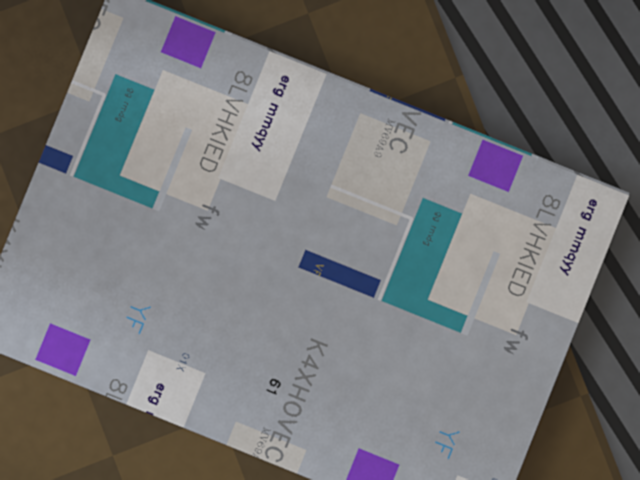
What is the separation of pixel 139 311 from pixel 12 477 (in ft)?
0.260

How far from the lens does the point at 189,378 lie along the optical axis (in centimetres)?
46.9

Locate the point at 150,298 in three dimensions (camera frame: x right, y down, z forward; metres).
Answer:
(-0.056, 0.019, 0.470)

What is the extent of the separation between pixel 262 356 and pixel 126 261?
0.179 feet

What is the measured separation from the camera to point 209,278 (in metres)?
0.470

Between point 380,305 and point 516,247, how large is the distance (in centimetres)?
4.9

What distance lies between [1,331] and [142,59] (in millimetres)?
101

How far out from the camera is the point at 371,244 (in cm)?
47.0

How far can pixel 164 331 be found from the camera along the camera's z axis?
469 mm

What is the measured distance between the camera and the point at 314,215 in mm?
470

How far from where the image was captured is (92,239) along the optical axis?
1.542ft

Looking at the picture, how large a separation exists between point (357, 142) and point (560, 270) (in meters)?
0.079

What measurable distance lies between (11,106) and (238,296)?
0.353 feet

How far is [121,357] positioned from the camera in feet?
1.539

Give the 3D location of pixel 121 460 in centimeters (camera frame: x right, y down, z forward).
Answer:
(-6.9, 7.6, 49.4)

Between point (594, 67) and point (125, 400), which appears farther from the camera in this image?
point (594, 67)

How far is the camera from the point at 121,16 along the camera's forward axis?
0.472m

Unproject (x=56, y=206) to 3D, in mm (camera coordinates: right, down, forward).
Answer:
(-87, -11, 470)

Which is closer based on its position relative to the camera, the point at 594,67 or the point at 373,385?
the point at 373,385

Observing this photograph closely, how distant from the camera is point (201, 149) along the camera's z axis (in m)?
0.471
